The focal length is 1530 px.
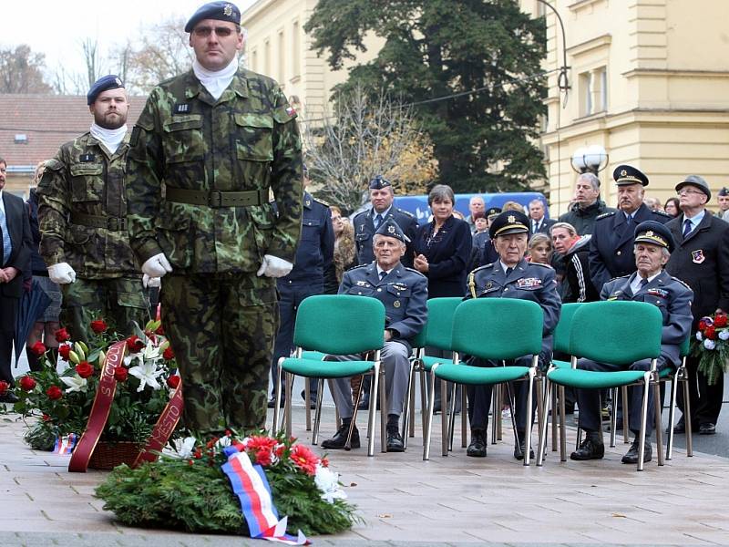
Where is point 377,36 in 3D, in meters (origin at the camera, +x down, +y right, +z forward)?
(-7.27, 0.40, 46.91)

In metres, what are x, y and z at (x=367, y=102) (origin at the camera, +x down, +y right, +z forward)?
(-5.35, 0.10, 47.94)

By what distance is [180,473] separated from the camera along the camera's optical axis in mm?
6297

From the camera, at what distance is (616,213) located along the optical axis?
12.6m

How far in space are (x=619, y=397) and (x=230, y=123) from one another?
6.44 m

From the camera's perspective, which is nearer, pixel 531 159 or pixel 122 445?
pixel 122 445

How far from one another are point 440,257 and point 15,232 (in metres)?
3.77

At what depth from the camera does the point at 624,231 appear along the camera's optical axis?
12.4m

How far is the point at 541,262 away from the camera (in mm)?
13094

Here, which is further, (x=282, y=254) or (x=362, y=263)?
(x=362, y=263)

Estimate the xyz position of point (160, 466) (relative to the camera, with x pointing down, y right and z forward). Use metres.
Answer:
(0.81, -0.85, 6.41)

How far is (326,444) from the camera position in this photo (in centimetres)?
1055

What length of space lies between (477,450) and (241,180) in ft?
13.1

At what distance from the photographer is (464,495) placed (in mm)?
8000

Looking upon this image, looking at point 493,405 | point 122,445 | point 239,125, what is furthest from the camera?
point 493,405

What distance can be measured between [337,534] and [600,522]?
55.4 inches

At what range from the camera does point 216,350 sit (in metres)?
6.98

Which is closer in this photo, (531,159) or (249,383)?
(249,383)

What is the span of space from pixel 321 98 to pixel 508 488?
54.4m

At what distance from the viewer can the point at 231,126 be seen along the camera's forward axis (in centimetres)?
682

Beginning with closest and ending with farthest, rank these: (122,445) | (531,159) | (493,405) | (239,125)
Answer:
(239,125)
(122,445)
(493,405)
(531,159)

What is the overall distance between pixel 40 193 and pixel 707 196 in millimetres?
5612

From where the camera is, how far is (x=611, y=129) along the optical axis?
117ft
